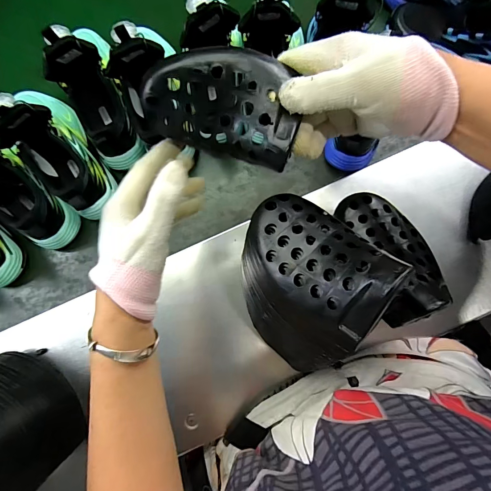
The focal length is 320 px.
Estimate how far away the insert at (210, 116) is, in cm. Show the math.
Endpoints: (143, 80), (300, 122)
Physical size ≈ 12.7 cm
Apparent size = √((300 - 143)² + (122 - 80)²) = 163 px
Depth = focal length · physical size / apparent size = 320 · 12.7 / 163 = 24.9 cm
